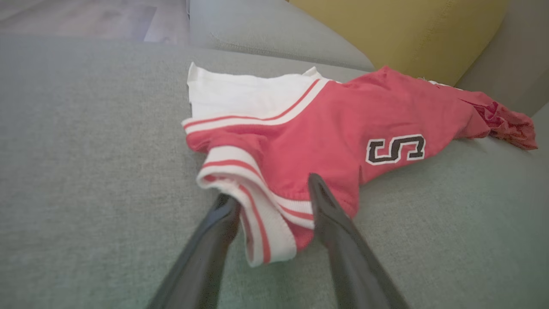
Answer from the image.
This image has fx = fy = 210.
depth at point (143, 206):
4.6 inches
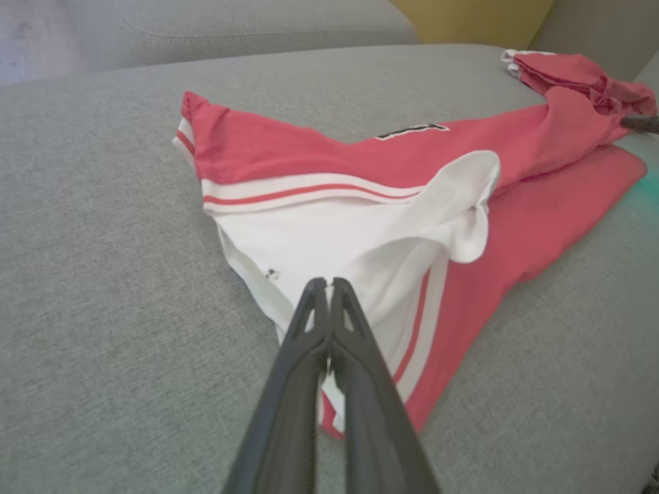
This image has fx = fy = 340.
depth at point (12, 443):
4.3 inches
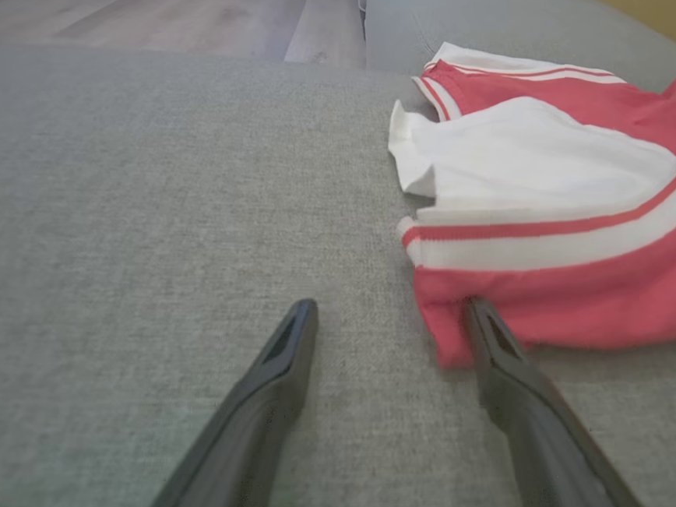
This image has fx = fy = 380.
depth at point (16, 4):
59.7 inches
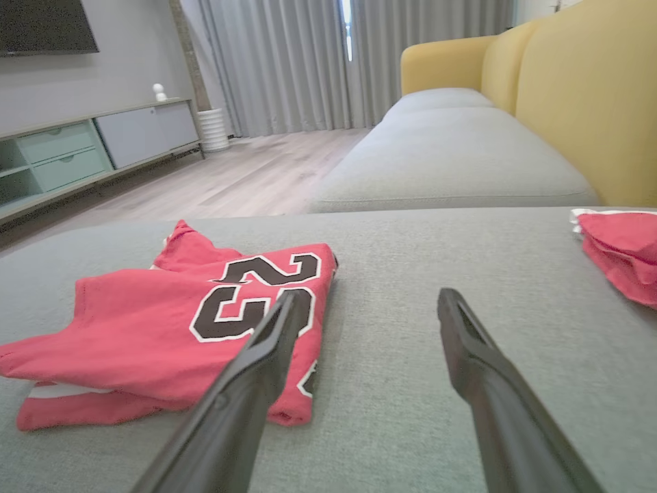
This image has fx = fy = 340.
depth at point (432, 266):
11.5 inches
